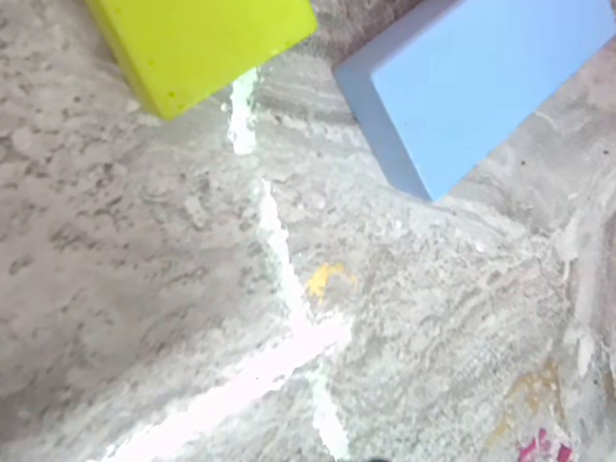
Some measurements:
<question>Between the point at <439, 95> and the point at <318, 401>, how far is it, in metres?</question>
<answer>Around 0.064 m.</answer>
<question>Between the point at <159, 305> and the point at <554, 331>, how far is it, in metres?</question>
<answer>Around 0.103 m.</answer>
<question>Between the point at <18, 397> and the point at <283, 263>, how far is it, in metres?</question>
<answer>Around 0.049 m.</answer>
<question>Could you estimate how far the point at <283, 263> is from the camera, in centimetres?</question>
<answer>Around 12.9 cm.</answer>
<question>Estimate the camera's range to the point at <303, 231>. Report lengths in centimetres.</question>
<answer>Around 12.9 cm.</answer>
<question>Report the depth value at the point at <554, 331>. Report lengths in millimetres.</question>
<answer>Around 168 mm.</answer>
